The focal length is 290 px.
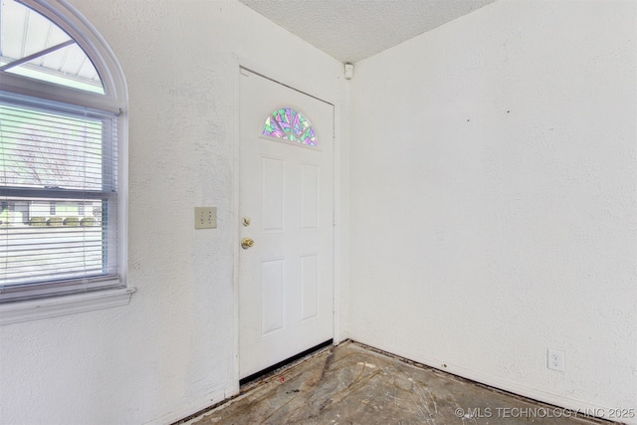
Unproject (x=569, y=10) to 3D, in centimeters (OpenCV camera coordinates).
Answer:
(139, -112, 160)

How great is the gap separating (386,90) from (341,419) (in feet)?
7.44

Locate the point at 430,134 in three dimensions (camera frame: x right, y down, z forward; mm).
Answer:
(809, -561, 2096)

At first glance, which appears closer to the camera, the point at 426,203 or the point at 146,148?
the point at 146,148

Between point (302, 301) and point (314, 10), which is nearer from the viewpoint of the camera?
point (314, 10)

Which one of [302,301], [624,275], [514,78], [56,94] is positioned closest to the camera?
[56,94]

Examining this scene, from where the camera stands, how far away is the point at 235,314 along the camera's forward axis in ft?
5.83

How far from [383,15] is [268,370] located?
251cm

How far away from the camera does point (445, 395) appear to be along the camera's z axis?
175cm

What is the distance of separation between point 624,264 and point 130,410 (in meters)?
2.56

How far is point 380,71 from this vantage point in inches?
92.7

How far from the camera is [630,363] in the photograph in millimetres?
1473

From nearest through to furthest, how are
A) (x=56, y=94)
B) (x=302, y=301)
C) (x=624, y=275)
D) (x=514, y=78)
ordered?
1. (x=56, y=94)
2. (x=624, y=275)
3. (x=514, y=78)
4. (x=302, y=301)

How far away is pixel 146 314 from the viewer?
4.72 ft

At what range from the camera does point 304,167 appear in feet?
7.36

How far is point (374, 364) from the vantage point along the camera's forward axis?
2.12 m

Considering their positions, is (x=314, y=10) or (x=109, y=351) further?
(x=314, y=10)

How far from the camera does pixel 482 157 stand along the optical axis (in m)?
1.88

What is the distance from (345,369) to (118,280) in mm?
1546

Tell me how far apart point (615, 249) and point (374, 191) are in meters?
1.44

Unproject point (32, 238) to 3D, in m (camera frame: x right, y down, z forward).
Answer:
(-1.16, 0.10, 1.17)

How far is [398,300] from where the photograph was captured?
2250 millimetres

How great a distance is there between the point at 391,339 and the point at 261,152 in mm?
1734
